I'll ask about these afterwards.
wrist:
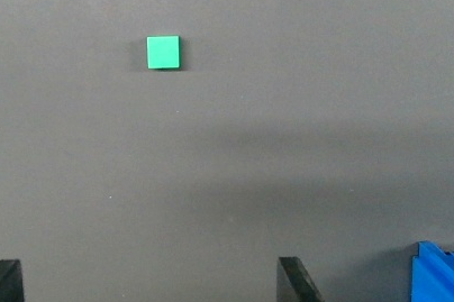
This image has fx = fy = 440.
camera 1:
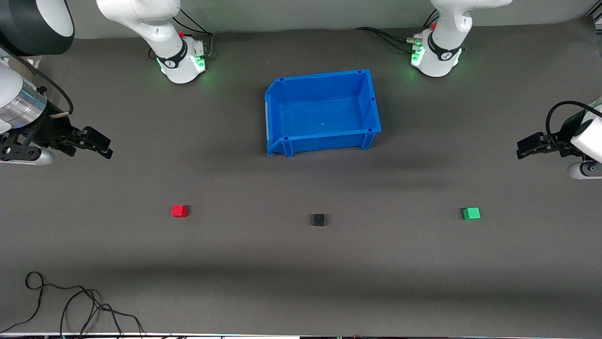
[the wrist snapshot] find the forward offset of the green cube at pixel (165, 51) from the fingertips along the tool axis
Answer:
About 34.2 cm
